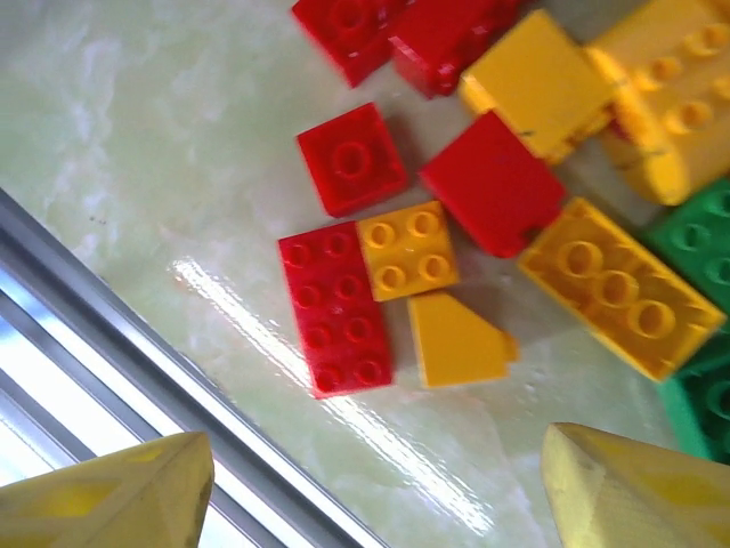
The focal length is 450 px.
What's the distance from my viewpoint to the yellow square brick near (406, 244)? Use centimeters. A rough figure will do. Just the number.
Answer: 16
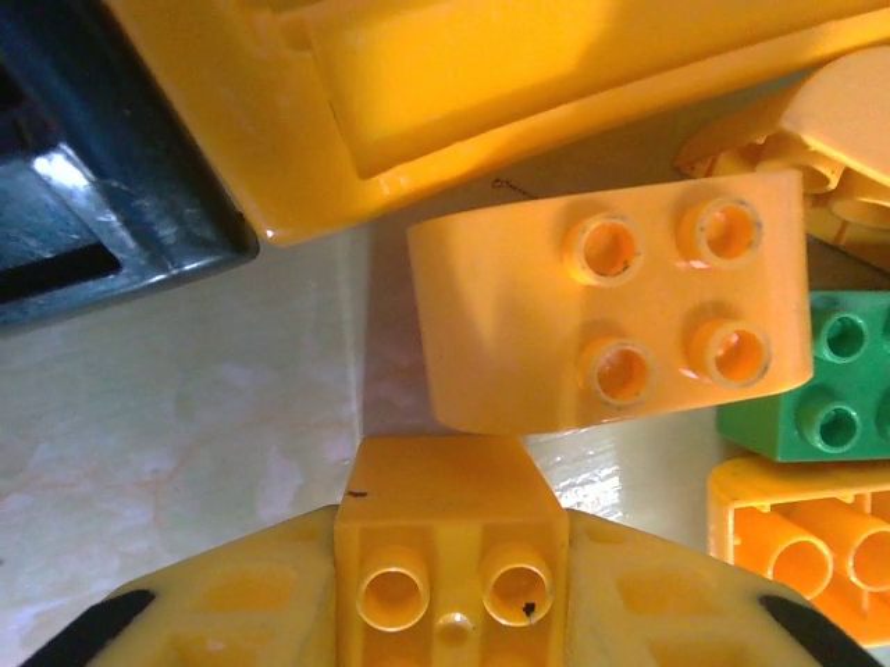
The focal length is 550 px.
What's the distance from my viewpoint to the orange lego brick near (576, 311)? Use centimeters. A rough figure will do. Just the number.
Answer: 7
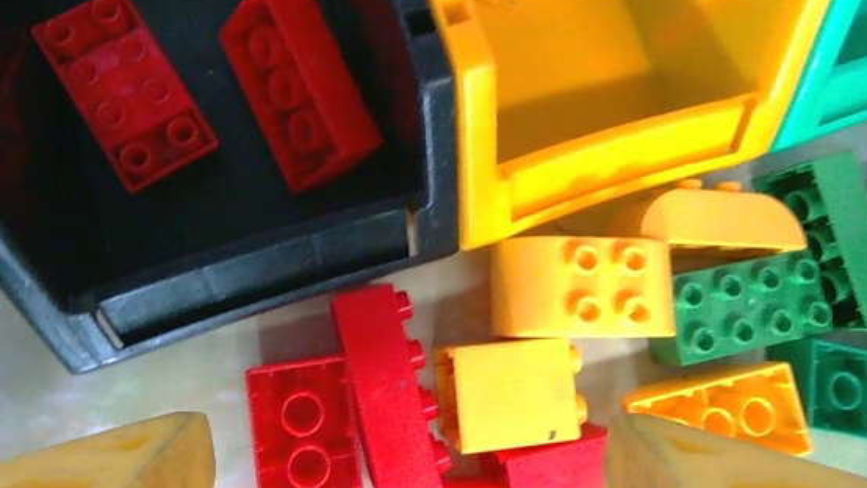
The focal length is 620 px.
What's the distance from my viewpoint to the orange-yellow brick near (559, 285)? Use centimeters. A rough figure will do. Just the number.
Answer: 19
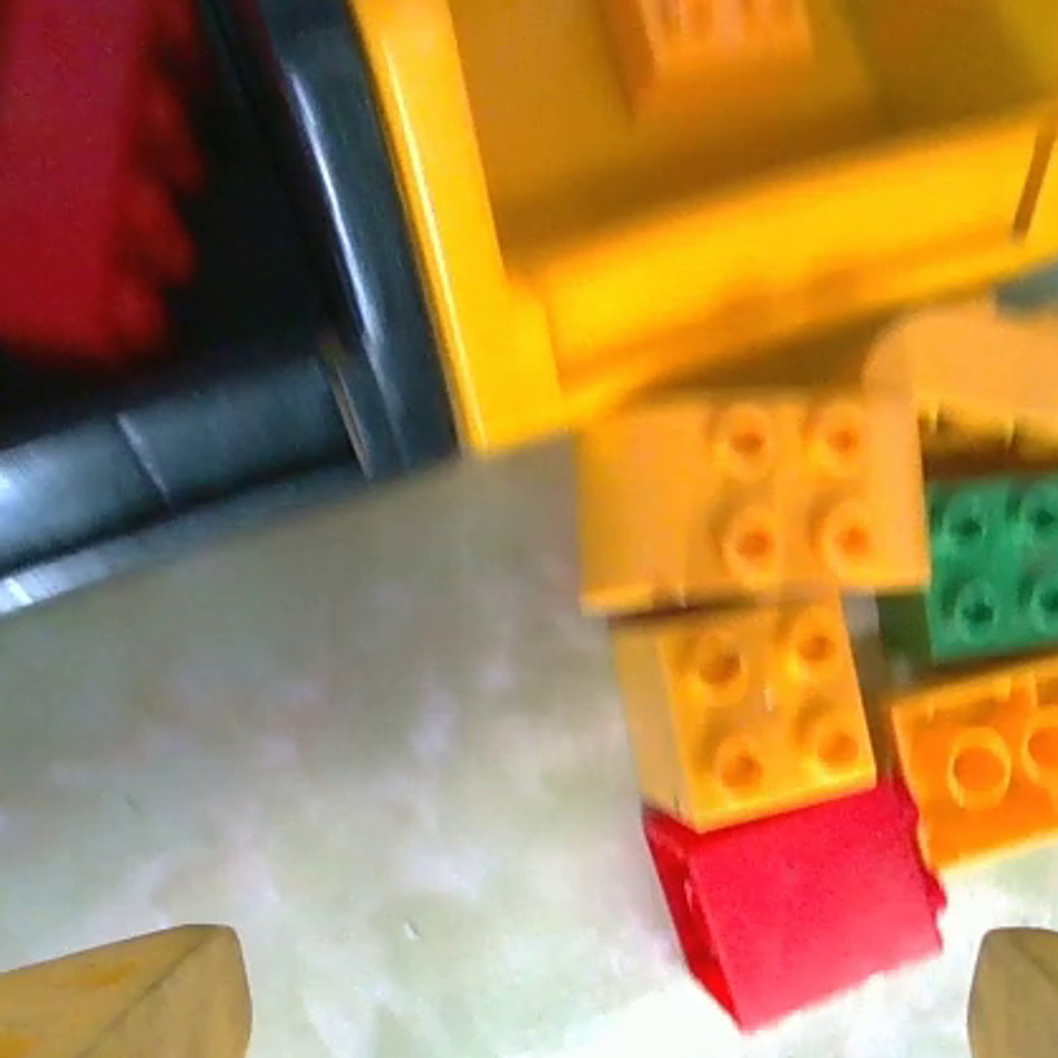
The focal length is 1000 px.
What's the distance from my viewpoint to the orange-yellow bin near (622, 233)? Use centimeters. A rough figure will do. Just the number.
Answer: 15
